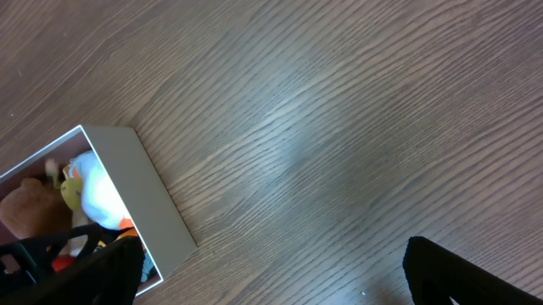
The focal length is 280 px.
Input: Please estimate the fingertips' distance from the brown plush.
[1] 4 cm
[2] 9 cm
[3] 18 cm
[4] 36 cm
Output: 4
